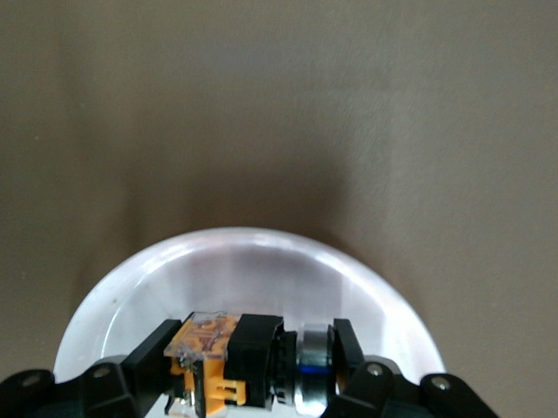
So how far away from us is the orange switch near column 229, row 360 in this picture? No need to be exact.
=> ~5 inches
What's the camera's distance to the pale pink plate near column 253, row 261? No need to be exact.
=> ~6 inches
how far away is the spot at pixel column 139, row 73 from the camera in this shot
No need to be exact.
=> ~6 inches
What's the straight distance from the orange switch near column 229, row 360 over to the pale pink plate near column 253, row 261? No need to be exact.
=> ~2 inches
